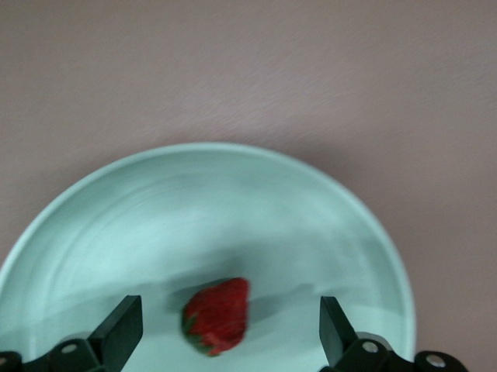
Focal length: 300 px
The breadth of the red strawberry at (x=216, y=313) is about 31mm.
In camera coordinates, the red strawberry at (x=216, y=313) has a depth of 143mm.
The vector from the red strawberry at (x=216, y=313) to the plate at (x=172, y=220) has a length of 49mm.
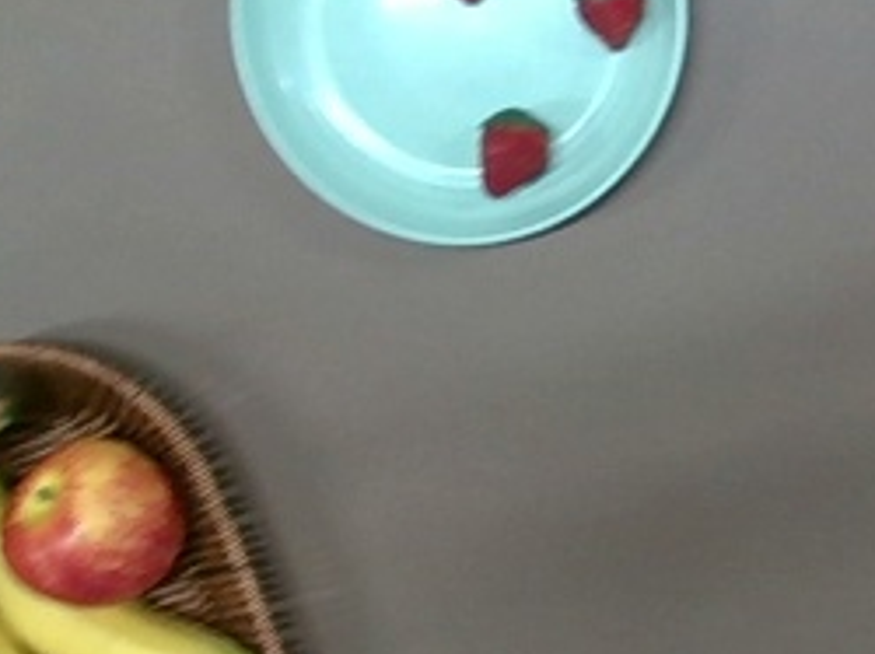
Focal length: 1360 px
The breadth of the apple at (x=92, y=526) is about 72mm.
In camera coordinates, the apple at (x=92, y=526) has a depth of 583mm.
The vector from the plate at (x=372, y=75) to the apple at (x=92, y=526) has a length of 230mm.
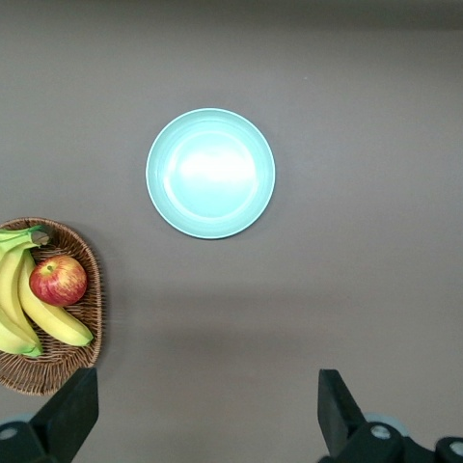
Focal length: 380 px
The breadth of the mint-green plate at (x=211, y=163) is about 198mm.
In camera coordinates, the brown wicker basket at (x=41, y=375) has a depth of 597mm.
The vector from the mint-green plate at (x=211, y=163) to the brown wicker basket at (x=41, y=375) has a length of 436mm.
